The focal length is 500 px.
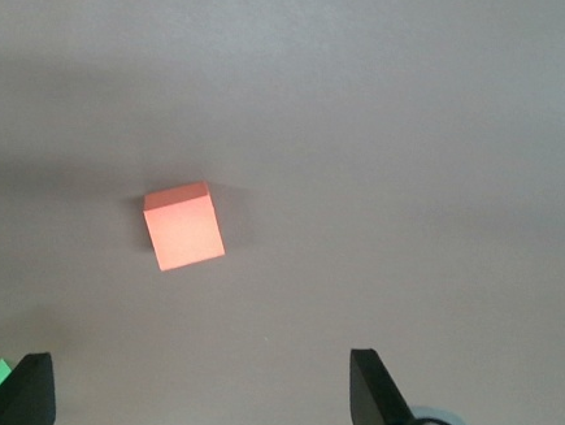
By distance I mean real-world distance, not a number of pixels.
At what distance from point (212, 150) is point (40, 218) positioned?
0.601 ft

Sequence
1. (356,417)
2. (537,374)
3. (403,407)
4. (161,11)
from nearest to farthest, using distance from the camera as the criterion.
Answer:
(403,407) < (356,417) < (161,11) < (537,374)

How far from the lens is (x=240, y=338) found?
0.58m

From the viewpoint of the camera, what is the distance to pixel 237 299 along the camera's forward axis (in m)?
0.56

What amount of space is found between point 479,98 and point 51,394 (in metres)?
0.52

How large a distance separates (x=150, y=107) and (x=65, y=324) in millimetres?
247

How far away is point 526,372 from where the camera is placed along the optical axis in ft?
2.27

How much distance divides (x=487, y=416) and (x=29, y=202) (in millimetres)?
627

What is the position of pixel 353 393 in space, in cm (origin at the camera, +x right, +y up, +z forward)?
(2.0, -5.2, 15.0)

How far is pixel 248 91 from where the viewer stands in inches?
19.23

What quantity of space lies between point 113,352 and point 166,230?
181 millimetres

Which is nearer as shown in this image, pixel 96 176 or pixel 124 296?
pixel 96 176

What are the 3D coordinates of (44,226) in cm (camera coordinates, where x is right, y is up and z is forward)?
(-23.7, -1.5, 48.2)

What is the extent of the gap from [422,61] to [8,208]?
442mm

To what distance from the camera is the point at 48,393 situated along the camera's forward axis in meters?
0.14

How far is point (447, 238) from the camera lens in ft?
1.96

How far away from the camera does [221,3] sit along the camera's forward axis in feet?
1.49

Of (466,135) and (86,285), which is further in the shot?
(466,135)

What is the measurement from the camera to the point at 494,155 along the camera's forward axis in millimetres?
577

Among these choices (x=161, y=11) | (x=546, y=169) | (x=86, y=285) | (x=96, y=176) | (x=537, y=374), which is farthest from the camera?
(x=537, y=374)

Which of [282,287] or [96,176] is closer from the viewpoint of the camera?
[96,176]

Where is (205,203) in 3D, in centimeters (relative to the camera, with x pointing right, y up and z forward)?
(-7.1, 0.9, 45.9)

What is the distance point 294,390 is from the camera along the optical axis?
61.7 cm
